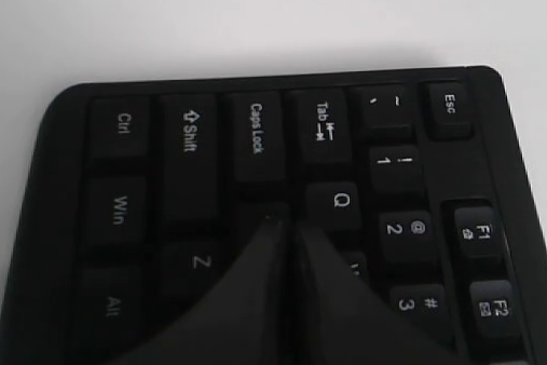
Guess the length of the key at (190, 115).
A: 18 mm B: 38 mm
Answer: B
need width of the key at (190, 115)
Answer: 15 mm
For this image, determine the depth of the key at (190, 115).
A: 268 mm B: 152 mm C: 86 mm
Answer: B
